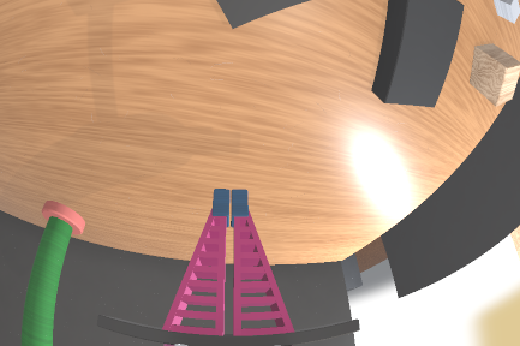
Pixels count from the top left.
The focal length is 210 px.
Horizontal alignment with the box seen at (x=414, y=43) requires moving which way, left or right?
right

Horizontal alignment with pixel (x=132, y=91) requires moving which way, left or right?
left

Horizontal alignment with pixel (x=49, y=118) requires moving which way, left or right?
left

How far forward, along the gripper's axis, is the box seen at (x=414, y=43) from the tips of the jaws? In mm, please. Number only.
49

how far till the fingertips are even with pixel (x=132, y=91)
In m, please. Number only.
0.066

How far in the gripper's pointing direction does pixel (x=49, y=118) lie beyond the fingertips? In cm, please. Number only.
6.4

